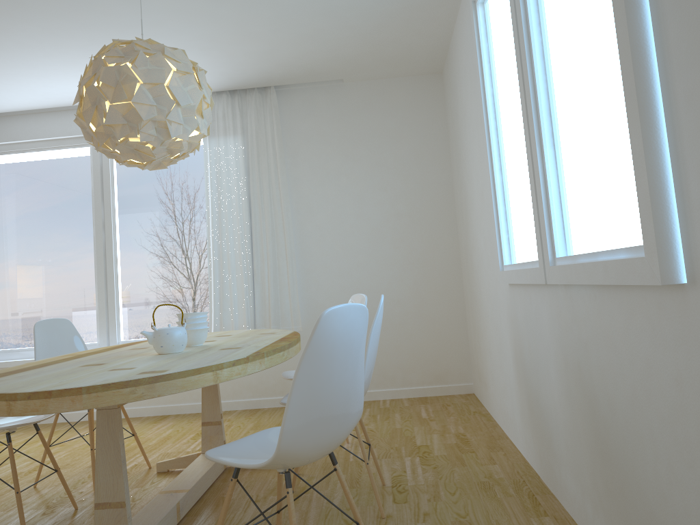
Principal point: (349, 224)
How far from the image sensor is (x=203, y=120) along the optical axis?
9.59ft

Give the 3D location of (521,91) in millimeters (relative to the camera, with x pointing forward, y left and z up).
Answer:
(2354, -666, 515)

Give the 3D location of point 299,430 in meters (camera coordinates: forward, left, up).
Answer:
(1.68, 0.14, -0.57)

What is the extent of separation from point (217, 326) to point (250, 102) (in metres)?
1.92

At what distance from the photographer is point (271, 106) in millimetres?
5218

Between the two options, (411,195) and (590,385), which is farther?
(411,195)

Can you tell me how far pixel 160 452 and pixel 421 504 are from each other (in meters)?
1.97

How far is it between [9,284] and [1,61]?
6.84 feet

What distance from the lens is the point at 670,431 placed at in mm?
1417

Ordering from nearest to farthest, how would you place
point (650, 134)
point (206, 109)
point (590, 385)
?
point (650, 134) → point (590, 385) → point (206, 109)

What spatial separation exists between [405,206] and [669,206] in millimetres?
3816

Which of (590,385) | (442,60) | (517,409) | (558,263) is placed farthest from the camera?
(442,60)

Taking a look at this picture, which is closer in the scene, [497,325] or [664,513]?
[664,513]

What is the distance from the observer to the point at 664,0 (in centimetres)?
127

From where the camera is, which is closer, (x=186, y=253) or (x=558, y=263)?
(x=558, y=263)

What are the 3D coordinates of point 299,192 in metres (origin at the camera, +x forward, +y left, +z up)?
(5.19, 0.44, 0.27)

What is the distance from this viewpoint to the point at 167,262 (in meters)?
5.29

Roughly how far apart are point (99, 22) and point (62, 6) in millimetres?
267

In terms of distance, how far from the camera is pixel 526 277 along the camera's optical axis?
8.33ft

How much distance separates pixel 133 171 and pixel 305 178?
1557mm

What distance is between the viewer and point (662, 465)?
1.48 meters

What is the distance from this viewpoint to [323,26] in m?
4.08

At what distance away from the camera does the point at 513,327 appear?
3.12 m
